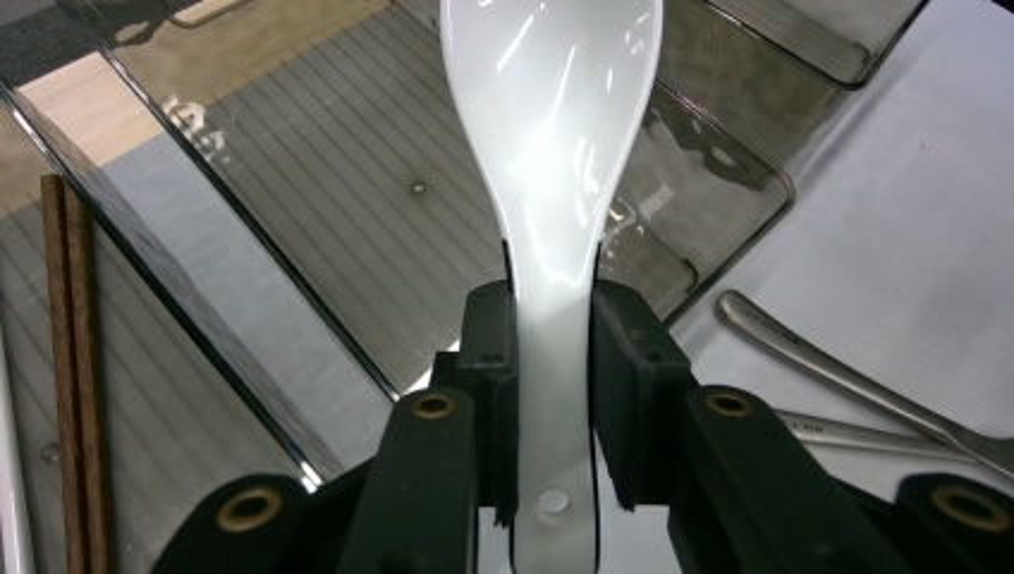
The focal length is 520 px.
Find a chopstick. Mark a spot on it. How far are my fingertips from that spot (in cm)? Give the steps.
Where the fingertips would meet: at (550, 322), depth ≈ 11.4 cm
Chopstick: at (65, 214), depth ≈ 23.4 cm
Ahead = object depth - fingertip depth = 23.4 - 11.4 = 12.0 cm
Right of the fingertips ≈ -21.0 cm
Down from the fingertips ≈ -4.1 cm
Total distance = √(ahead² + right² + down²) = √(12.0² + (-21.0)² + (-4.1)²) = 24.5 cm
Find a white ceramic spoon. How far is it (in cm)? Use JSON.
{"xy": [551, 60], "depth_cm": 8.5}
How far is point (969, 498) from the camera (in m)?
0.05
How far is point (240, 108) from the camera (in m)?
0.27
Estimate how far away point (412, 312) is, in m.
0.23
